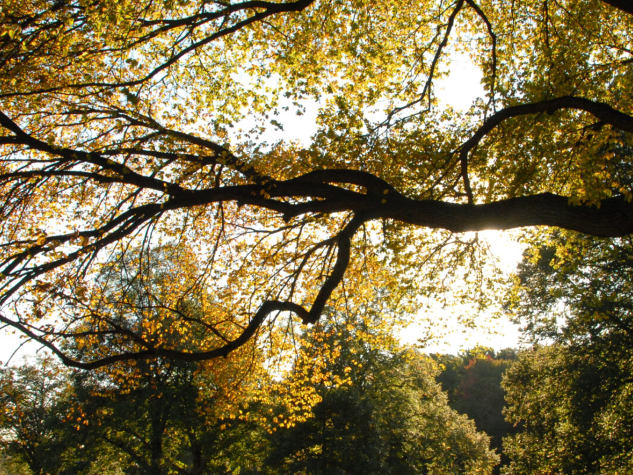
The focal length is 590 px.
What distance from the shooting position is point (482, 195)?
11.8 m

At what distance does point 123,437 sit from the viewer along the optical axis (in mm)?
33211

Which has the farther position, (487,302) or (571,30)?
(487,302)

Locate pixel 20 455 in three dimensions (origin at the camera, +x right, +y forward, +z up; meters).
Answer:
(-18.90, 39.48, -14.03)

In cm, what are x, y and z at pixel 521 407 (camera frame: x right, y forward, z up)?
(678, 1869, -561)

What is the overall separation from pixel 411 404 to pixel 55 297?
2386 centimetres

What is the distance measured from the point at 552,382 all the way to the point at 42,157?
1503 cm

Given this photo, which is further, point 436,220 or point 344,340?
point 344,340

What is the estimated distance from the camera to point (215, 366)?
9941mm

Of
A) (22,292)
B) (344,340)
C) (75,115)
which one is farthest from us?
(344,340)

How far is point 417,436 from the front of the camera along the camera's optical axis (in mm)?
30146

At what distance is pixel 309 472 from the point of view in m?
27.1

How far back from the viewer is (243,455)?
111 feet

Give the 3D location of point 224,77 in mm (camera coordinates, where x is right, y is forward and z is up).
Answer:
(-1716, 11483, 3049)

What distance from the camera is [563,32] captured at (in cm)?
1080

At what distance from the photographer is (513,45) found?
1181cm

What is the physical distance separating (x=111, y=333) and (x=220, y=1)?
5385mm

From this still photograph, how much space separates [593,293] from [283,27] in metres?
11.5

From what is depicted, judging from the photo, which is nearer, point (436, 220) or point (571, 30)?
point (436, 220)

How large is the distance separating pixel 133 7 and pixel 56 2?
1016 mm

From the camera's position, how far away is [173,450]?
35583 mm

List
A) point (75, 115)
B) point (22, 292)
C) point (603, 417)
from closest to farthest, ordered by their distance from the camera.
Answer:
point (22, 292), point (75, 115), point (603, 417)

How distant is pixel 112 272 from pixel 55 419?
27415 millimetres
